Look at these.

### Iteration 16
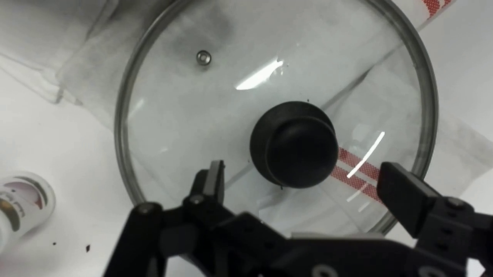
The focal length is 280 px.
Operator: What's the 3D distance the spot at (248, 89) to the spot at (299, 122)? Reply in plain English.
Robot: Estimated: 7 centimetres.
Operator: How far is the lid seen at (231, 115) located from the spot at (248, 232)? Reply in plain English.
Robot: It comes to 15 centimetres.

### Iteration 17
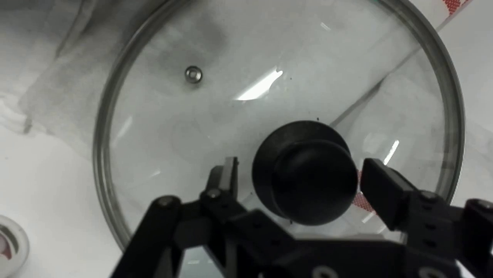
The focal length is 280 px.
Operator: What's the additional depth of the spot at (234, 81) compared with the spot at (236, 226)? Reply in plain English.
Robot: The spot at (234, 81) is 10 centimetres farther back.
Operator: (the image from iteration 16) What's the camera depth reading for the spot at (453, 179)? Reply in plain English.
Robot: Roughly 27 centimetres.
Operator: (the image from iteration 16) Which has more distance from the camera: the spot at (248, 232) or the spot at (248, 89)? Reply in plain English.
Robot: The spot at (248, 89), by depth.
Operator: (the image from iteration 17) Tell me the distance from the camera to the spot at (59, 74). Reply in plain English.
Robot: That's 18 centimetres.
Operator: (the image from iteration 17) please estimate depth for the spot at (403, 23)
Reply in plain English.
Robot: About 20 centimetres.
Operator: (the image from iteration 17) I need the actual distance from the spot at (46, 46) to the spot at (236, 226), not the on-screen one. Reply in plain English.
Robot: That's roughly 17 centimetres.
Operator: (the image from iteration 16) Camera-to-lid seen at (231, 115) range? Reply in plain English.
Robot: 23 centimetres, roughly.
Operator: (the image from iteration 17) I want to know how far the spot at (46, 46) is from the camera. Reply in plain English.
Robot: About 18 centimetres.
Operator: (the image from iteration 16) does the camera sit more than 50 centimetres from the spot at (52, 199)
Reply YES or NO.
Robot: NO
